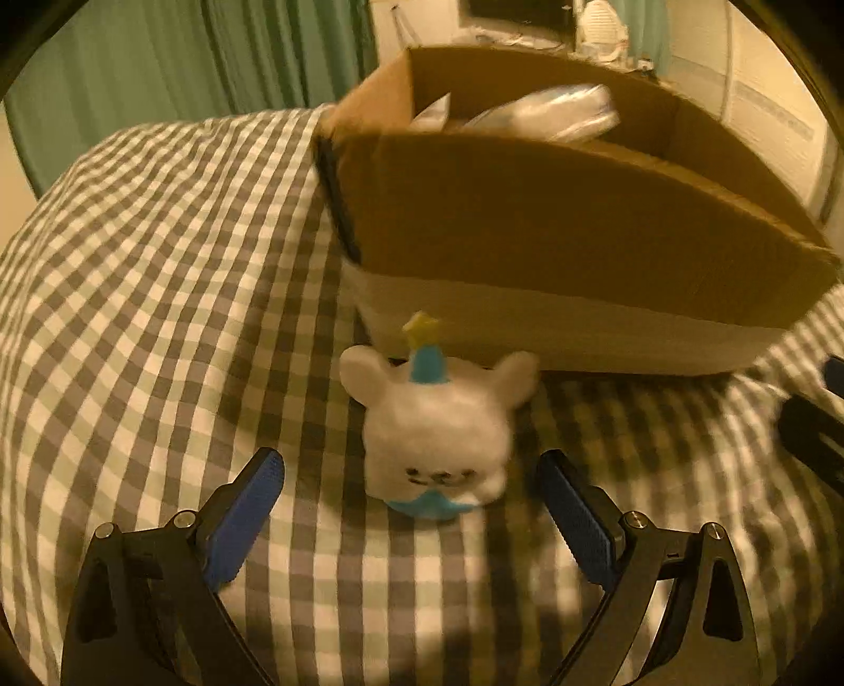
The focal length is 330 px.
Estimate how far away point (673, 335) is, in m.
0.090
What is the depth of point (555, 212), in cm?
6.1
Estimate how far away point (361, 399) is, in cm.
9.1
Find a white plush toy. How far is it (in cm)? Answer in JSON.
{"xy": [438, 432], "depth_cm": 7.8}
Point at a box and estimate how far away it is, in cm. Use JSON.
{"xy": [649, 248], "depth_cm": 6.2}
